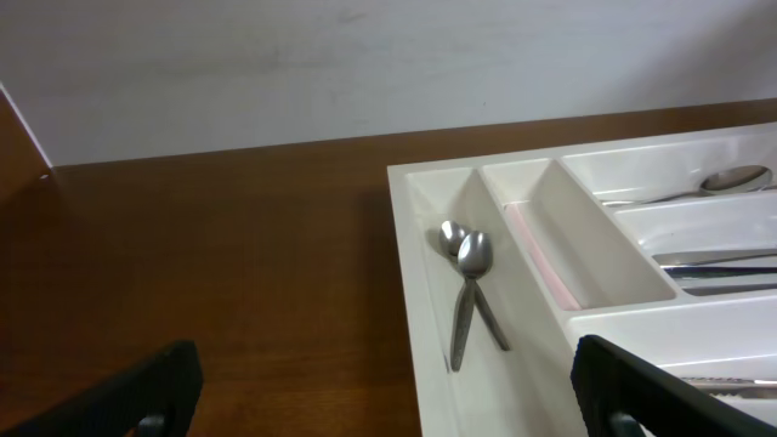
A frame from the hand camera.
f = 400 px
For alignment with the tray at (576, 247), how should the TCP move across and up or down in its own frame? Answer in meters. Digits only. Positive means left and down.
[-0.170, 0.108]
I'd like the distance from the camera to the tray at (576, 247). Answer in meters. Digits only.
0.357
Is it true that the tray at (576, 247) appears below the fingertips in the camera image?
no
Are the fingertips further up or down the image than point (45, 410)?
up
